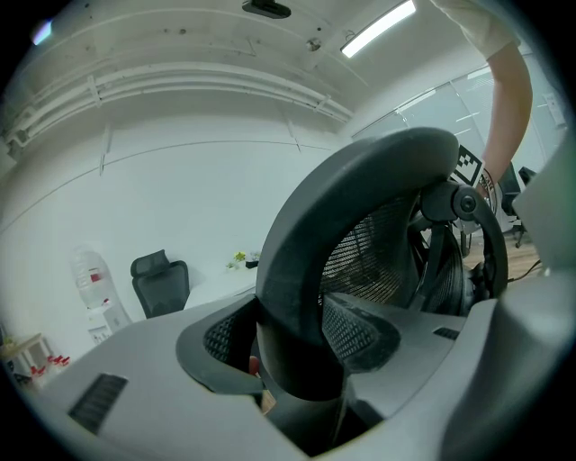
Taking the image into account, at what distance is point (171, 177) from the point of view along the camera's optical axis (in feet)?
3.612

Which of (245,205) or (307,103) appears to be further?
(307,103)

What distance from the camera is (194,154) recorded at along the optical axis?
49.39 inches

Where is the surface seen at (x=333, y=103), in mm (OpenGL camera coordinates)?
(823, 2306, -1939)

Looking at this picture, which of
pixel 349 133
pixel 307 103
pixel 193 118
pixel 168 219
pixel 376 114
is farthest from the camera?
pixel 349 133

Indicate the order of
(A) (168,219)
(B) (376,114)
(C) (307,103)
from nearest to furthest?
(A) (168,219)
(C) (307,103)
(B) (376,114)

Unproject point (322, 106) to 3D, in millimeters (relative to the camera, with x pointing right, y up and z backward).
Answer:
(622, 2231, -1992)

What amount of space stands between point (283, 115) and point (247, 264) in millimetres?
2581

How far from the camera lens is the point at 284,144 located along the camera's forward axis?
195.7 cm

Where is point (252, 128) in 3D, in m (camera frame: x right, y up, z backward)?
(-0.527, 1.458, -1.709)

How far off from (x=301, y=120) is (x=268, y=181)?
1775 mm

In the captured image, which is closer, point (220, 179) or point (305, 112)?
point (220, 179)

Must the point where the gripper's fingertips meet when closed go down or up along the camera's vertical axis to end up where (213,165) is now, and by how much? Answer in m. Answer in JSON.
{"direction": "up", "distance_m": 0.765}

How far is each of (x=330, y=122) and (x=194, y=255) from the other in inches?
154.44

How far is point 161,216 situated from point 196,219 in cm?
34.7

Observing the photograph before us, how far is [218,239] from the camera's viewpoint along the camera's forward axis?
4.198ft

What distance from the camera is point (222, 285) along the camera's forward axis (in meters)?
0.890

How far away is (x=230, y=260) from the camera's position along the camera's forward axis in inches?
51.28

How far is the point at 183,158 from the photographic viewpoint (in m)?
1.180

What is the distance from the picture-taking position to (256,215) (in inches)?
60.39

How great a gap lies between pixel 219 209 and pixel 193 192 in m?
0.318

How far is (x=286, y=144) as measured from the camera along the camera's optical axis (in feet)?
6.497

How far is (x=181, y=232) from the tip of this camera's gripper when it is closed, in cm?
142.4

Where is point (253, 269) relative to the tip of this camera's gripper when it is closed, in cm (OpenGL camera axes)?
(-30.6, -29.7, -100.4)

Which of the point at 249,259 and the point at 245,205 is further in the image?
the point at 245,205

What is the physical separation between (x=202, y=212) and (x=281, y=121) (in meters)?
2.029

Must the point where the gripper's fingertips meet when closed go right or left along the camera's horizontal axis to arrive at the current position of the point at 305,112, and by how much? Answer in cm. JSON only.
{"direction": "right", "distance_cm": 36.3}
